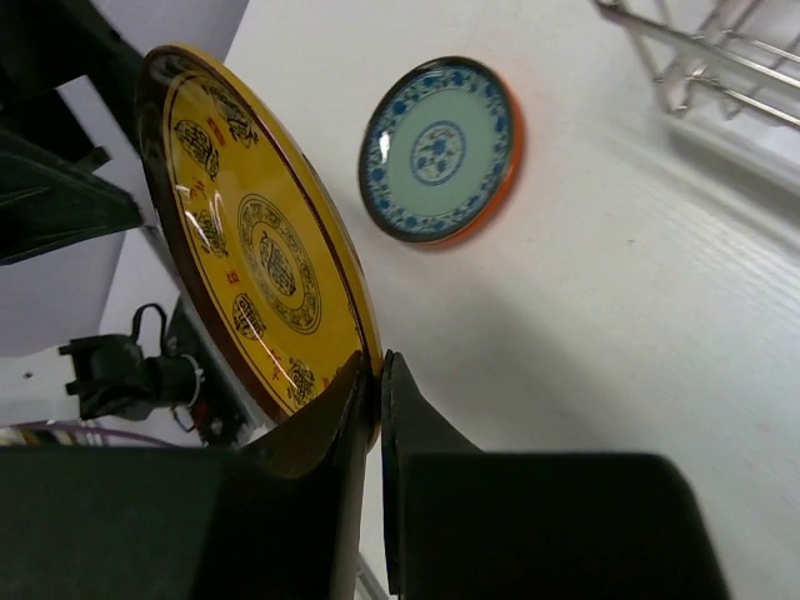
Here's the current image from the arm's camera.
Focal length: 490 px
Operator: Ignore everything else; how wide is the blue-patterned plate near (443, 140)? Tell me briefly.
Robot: Close to 149 millimetres.
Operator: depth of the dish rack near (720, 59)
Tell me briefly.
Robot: Somewhere near 265 millimetres.
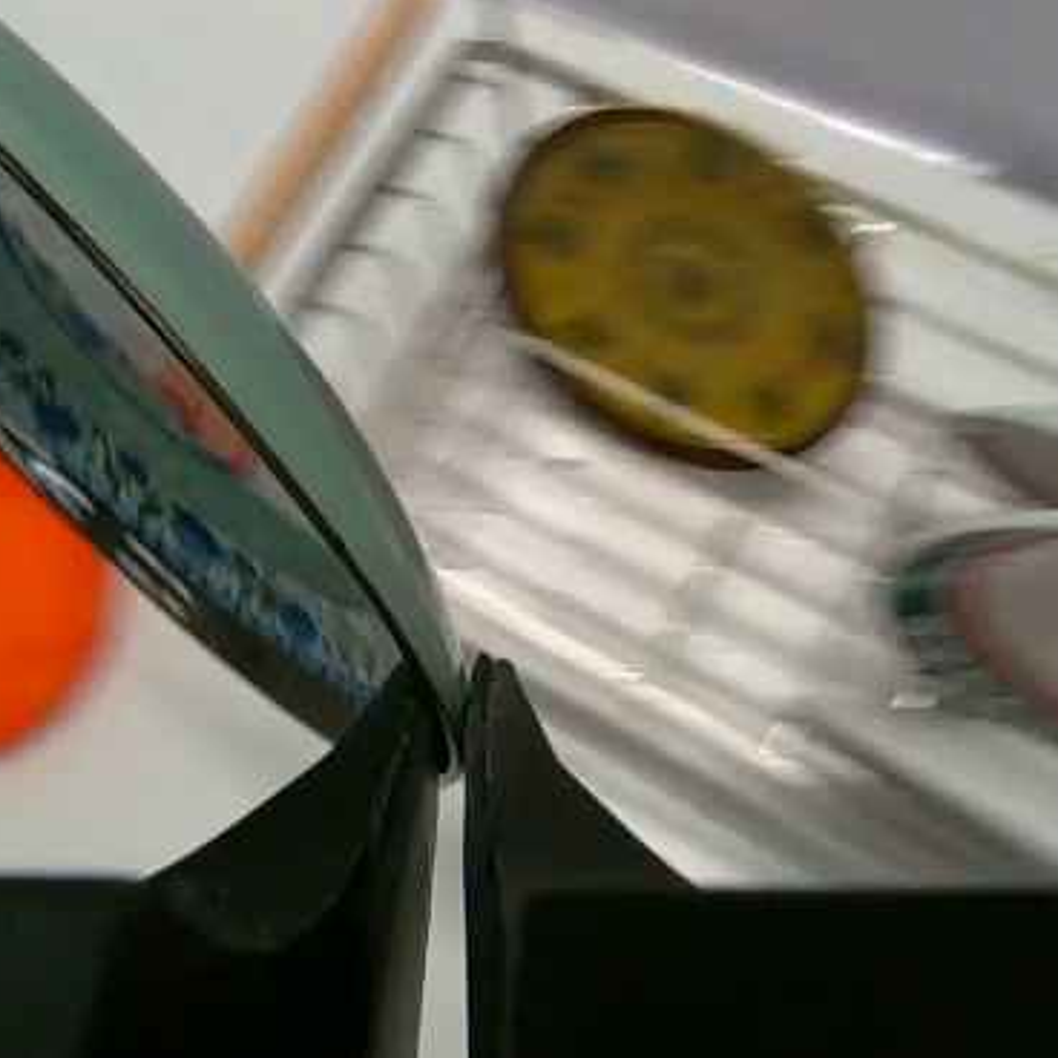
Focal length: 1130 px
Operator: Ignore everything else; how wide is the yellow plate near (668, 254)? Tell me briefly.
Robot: Close to 134 millimetres.
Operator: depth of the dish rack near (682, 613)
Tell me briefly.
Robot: Somewhere near 459 millimetres.
